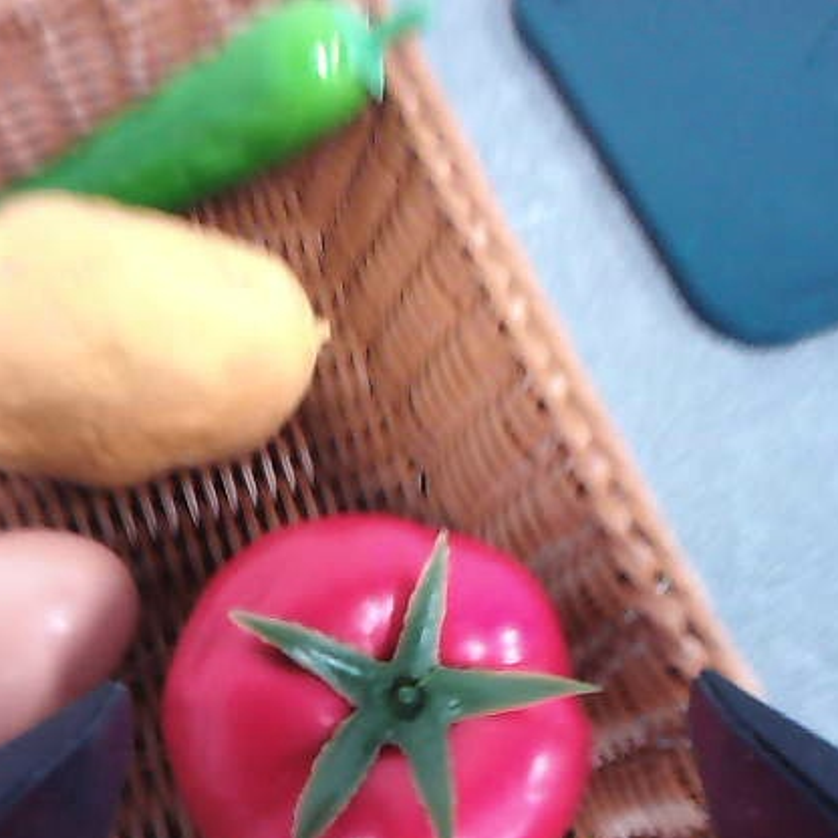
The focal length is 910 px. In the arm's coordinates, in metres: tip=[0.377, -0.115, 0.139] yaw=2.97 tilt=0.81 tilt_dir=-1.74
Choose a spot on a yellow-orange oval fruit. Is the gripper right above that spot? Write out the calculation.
Yellow-orange oval fruit: at (95, 335)
Going straight down, the gripper lands at: (420, 744)
Error right in the image ≈ -0.068 m
Error up in the image ≈ 0.085 m
Image right, in the arm's axes = (cos(yaw), sin(yaw)) = (cos(2.97), sin(2.97)) = (-0.985, 0.171)
Image up, in the arm's axes = (-sin(yaw), cos(yaw)) = (-0.171, -0.985)
Move = error right * image right + error up * image up = -0.068 * (-0.985, 0.171) + 0.085 * (-0.171, -0.985) = (0.052, -0.095) m
Goal = tip + move = (0.377, -0.115) + (0.052, -0.095) = (0.429, -0.210) m
Distance to move = sqrt(0.052^2 + (-0.095)^2) = 0.108 m
Lined up (within 0.02 m)? 0.108 >= 0.02, so no
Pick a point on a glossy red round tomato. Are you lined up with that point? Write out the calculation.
Glossy red round tomato: at (381, 724)
Going straight down, the gripper lands at: (420, 744)
Error right in the image ≈ -0.007 m
Error up in the image ≈ 0.003 m
Image right, in the arm's axes = (cos(yaw), sin(yaw)) = (cos(2.97), sin(2.97)) = (-0.985, 0.171)
Image up, in the arm's axes = (-sin(yaw), cos(yaw)) = (-0.171, -0.985)
Move = error right * image right + error up * image up = -0.007 * (-0.985, 0.171) + 0.003 * (-0.171, -0.985) = (0.006, -0.004) m
Goal = tip + move = (0.377, -0.115) + (0.006, -0.004) = (0.383, -0.119) m
Distance to move = sqrt(0.006^2 + (-0.004)^2) = 0.007 m
Lined up (within 0.02 m)? 0.007 < 0.02, so yes
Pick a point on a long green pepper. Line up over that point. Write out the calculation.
Long green pepper: at (188, 129)
Going straight down, the gripper lands at: (420, 744)
Error right in the image ≈ -0.058 m
Error up in the image ≈ 0.150 m
Image right, in the arm's axes = (cos(yaw), sin(yaw)) = (cos(2.97), sin(2.97)) = (-0.985, 0.171)
Image up, in the arm's axes = (-sin(yaw), cos(yaw)) = (-0.171, -0.985)
Move = error right * image right + error up * image up = -0.058 * (-0.985, 0.171) + 0.150 * (-0.171, -0.985) = (0.031, -0.158) m
Goal = tip + move = (0.377, -0.115) + (0.031, -0.158) = (0.408, -0.273) m
Distance to move = sqrt(0.031^2 + (-0.158)^2) = 0.161 m
Lined up already (within 0.02 m)? 0.161 >= 0.02, so no
